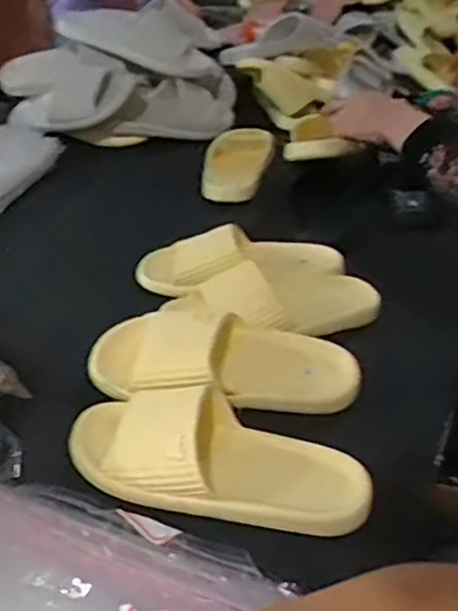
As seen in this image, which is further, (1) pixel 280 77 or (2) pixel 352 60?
(2) pixel 352 60

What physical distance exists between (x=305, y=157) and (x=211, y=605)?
0.704 meters

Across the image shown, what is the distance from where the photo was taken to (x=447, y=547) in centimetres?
118.1

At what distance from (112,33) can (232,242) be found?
0.635 meters

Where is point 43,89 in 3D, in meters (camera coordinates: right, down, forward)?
(-0.347, -0.402, 1.276)

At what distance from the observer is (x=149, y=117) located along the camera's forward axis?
4.223 feet

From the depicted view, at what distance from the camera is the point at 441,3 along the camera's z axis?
208.3cm

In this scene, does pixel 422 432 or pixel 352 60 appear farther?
pixel 352 60

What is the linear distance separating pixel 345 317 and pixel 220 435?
0.859 feet

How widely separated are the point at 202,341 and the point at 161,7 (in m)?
0.886

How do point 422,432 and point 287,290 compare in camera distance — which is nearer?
point 287,290

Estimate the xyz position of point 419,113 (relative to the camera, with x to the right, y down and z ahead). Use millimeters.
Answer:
(291, -293, 1092)

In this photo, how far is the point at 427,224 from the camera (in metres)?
0.988

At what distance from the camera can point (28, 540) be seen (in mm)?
479

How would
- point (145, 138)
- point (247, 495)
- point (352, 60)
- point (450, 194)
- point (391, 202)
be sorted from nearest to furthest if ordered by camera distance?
point (247, 495), point (450, 194), point (391, 202), point (145, 138), point (352, 60)

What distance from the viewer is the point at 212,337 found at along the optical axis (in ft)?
2.168

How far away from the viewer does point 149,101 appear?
1272mm

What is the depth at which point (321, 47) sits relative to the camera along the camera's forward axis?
1.441 meters

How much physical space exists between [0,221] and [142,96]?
0.416m

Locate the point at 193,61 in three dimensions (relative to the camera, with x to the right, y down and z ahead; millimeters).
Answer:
(-69, -457, 1307)

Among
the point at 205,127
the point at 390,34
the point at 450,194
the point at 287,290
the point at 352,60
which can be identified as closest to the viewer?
the point at 287,290

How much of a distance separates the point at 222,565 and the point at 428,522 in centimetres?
80.2

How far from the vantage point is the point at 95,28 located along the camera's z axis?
1257 mm
